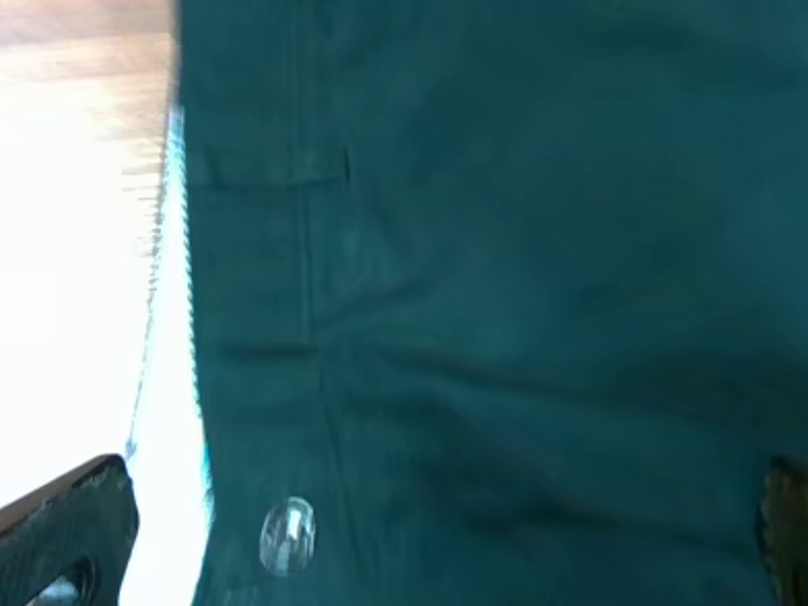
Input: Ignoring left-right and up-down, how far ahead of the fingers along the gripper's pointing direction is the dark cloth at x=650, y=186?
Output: 6.2 in
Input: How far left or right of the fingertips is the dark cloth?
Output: 2.8 in right
